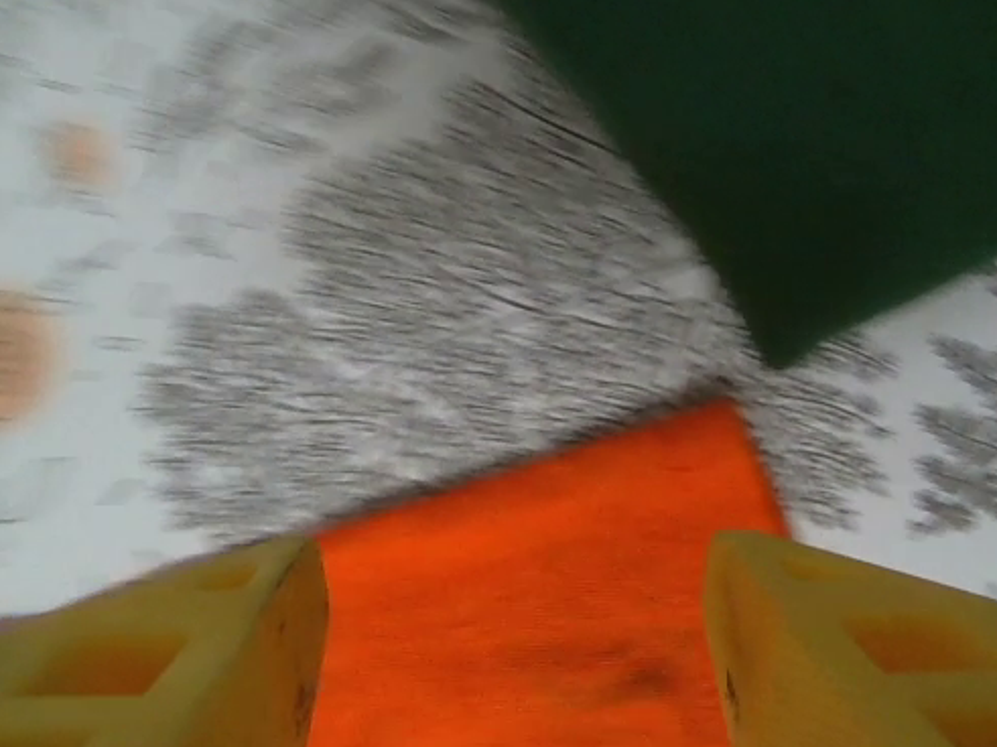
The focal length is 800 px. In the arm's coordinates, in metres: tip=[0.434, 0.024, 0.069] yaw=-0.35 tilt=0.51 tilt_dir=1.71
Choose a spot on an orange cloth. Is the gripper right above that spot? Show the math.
Orange cloth: at (520, 609)
Where the gripper would land: (584, 467)
Error right in the image ≈ -0.013 m
Error up in the image ≈ -0.027 m
Image right, in the arm's axes = (cos(yaw), sin(yaw)) = (cos(-0.35), sin(-0.35)) = (0.939, -0.343)
Image up, in the arm's axes = (-sin(yaw), cos(yaw)) = (0.343, 0.939)
Move = error right × image right + error up × image up = -0.013 × (0.939, -0.343) + (-0.027) × (0.343, 0.939) = (-0.021, -0.021) m
Target = tip + move = (0.434, 0.024) + (-0.021, -0.021) = (0.413, 0.003) m
Distance to move = √((-0.021)² + (-0.021)²) = 0.030 m
Lined up (within 0.02 m)? 0.030 ≥ 0.02, so no
